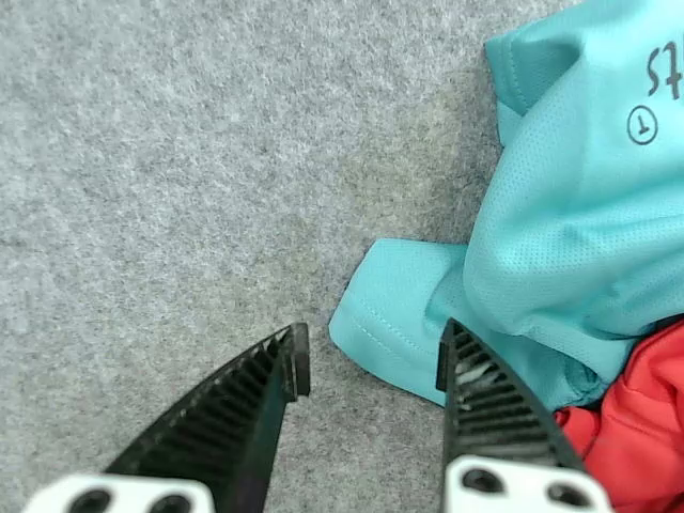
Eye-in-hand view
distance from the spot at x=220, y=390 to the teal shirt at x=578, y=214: 113 millimetres
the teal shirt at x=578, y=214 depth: 144 millimetres
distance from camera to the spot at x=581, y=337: 164 millimetres
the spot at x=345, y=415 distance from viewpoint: 191 millimetres
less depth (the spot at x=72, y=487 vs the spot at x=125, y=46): the spot at x=72, y=487
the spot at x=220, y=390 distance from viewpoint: 101 millimetres
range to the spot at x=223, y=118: 172 millimetres
